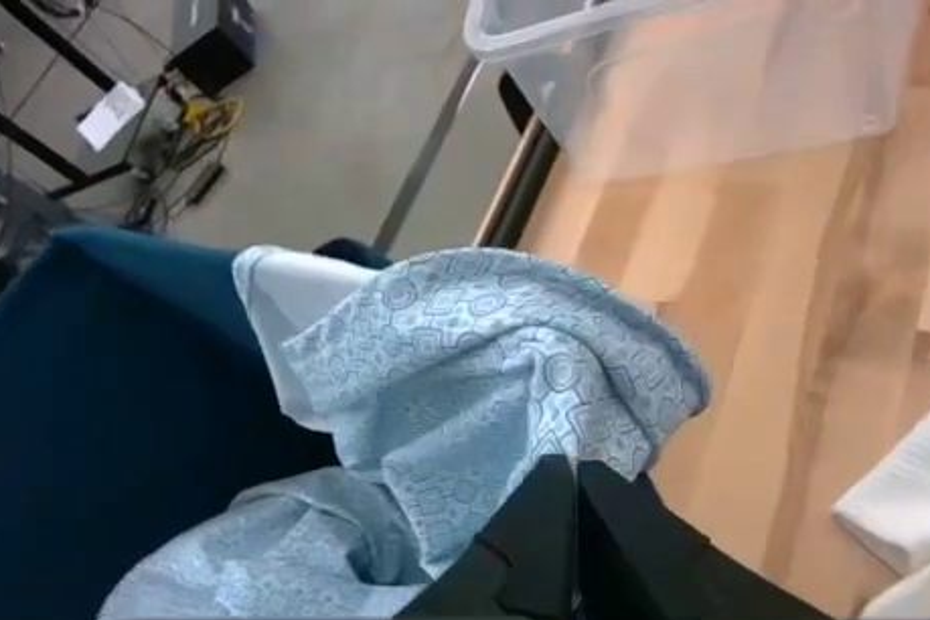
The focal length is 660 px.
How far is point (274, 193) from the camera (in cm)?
234.3
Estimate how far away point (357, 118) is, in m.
2.303
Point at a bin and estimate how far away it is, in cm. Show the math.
Position in the image: (671, 84)
Edges: (521, 89), (900, 89)
Span in pixels = 900 - 521 = 379 px
Physical span: about 22.1 cm
Depth = focal length * physical span / span in pixels = 660 * 22.1 / 379 = 38.5 cm
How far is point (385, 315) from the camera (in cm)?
14.7
